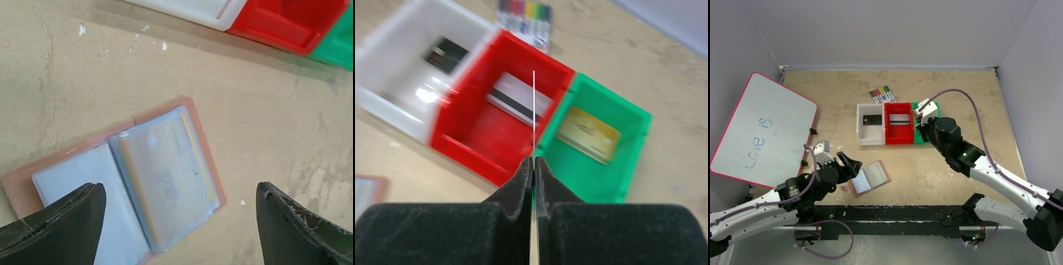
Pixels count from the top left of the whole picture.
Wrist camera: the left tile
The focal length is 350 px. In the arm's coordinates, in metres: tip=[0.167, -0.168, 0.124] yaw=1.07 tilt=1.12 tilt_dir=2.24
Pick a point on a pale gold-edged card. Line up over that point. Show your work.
Pale gold-edged card: pixel (169, 177)
Spot straight below the gripper: (80, 187)
Offset right in the picture ≈ 0.066 m
Offset up in the picture ≈ 0.007 m
Picture right, in the arm's axes = (cos(yaw), sin(yaw)) = (cos(1.07), sin(1.07)) = (0.480, 0.877)
Picture up, in the arm's axes = (-sin(yaw), cos(yaw)) = (-0.877, 0.480)
Move = offset right · picture right + offset up · picture up = 0.066 · (0.480, 0.877) + 0.007 · (-0.877, 0.480) = (0.026, 0.061) m
Goal = tip + move = (0.167, -0.168) + (0.026, 0.061) = (0.193, -0.107) m
Distance to move = √(0.026² + 0.061²) = 0.066 m
Lined up already (within 0.02 m)? 0.066 ≥ 0.02, so no
